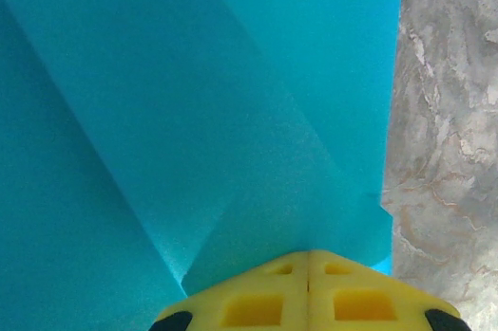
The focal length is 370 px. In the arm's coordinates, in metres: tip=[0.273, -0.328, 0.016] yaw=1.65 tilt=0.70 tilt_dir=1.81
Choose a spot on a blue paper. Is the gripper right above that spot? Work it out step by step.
Blue paper: pixel (202, 126)
Where the gripper would land: (302, 269)
Offset right in the picture ≈ -0.023 m
Offset up in the picture ≈ 0.043 m
Picture right, in the arm's axes = (cos(yaw), sin(yaw)) = (cos(1.65), sin(1.65)) = (-0.079, 0.997)
Picture up, in the arm's axes = (-sin(yaw), cos(yaw)) = (-0.997, -0.079)
Move = offset right × picture right + offset up × picture up = -0.023 × (-0.079, 0.997) + 0.043 × (-0.997, -0.079) = (-0.041, -0.026) m
New position = tip + move = (0.273, -0.328) + (-0.041, -0.026) = (0.232, -0.354) m
Distance to move = √((-0.041)² + (-0.026)²) = 0.049 m
Lined up (within 0.02 m)? 0.049 ≥ 0.02, so no
